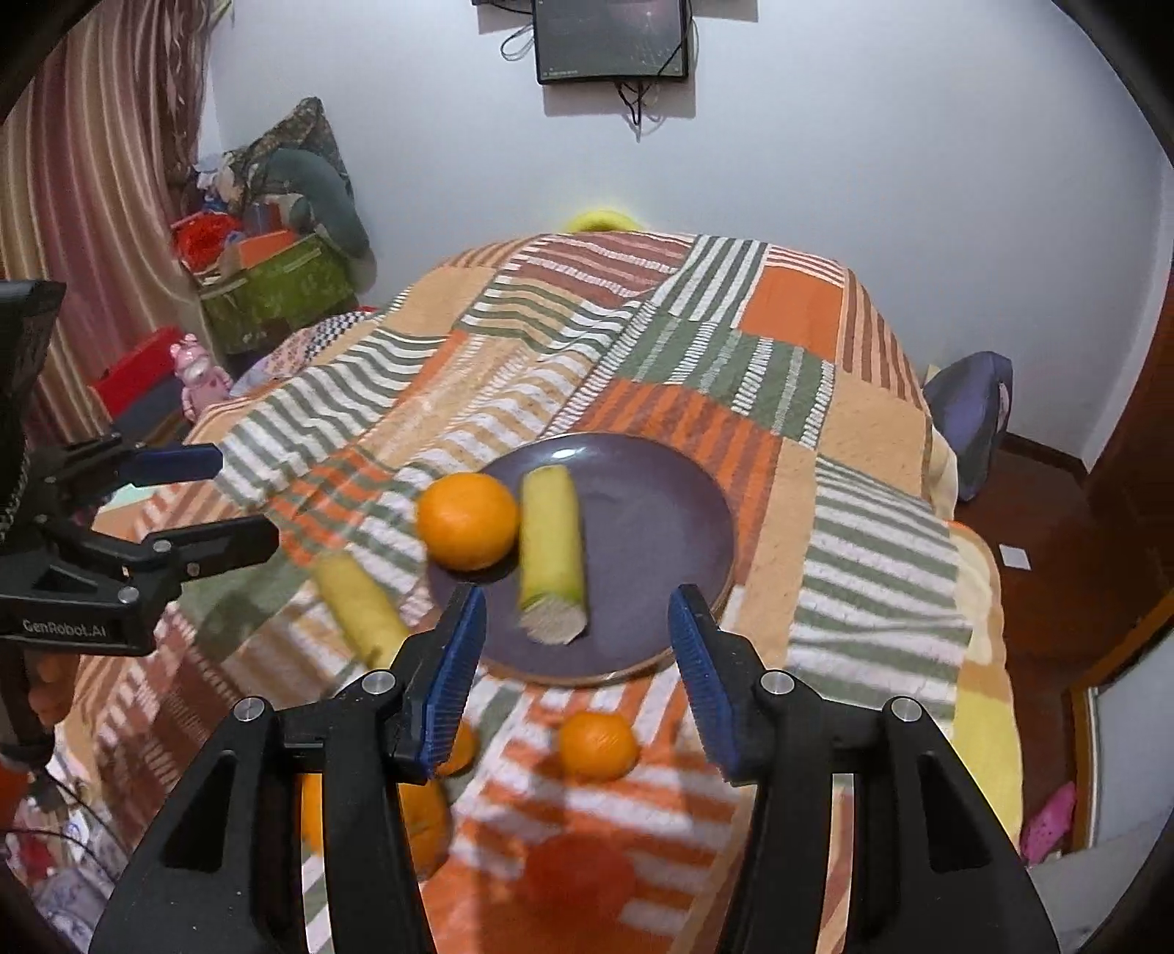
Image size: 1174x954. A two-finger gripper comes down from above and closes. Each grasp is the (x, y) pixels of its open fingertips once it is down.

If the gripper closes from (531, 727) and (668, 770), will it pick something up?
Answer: Yes

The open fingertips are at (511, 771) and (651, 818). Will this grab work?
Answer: No

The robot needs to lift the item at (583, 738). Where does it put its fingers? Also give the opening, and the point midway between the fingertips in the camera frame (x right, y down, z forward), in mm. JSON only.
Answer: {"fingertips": [[538, 752], [660, 741]], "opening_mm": 57, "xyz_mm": [12, 121, 185]}

